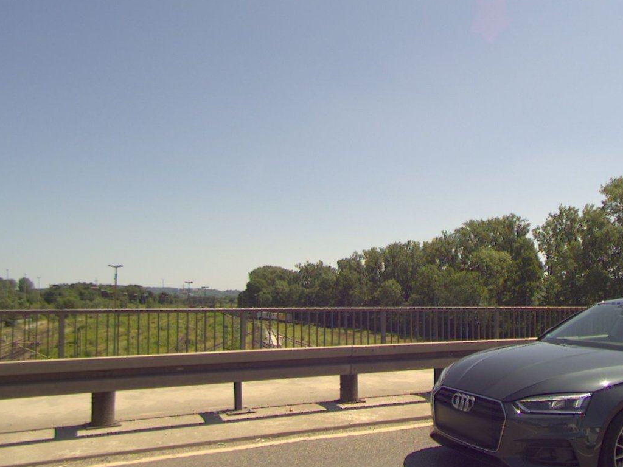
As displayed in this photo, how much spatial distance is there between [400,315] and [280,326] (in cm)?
219

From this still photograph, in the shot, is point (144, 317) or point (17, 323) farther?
point (144, 317)

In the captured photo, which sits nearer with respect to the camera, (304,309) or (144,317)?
(144,317)

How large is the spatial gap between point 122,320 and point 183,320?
32.9 inches

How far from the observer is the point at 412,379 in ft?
26.6

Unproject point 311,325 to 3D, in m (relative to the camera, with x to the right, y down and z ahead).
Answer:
(0.02, 1.42, 9.61)

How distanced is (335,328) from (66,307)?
13.5ft

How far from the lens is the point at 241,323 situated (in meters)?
9.28

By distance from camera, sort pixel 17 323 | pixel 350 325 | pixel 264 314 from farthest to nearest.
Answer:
pixel 350 325
pixel 264 314
pixel 17 323

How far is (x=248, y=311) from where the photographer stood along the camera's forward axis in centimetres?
938

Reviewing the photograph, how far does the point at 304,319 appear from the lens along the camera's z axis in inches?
382

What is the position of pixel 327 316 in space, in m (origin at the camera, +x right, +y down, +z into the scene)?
(0.27, 1.28, 9.66)

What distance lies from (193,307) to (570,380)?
6.12m

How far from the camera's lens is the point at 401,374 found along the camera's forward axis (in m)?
8.62

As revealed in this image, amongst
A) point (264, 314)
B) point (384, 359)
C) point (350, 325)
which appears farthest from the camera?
point (350, 325)

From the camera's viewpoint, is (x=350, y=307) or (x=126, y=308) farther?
(x=350, y=307)

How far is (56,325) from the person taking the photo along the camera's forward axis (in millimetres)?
8248

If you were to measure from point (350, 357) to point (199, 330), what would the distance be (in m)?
3.09

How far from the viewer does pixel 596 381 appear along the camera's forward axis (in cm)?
417

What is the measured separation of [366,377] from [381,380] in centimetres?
50

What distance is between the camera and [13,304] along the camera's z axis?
26.6 ft

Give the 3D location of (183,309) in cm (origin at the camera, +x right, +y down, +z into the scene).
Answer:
(-186, 108, 898)

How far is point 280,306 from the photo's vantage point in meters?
9.54
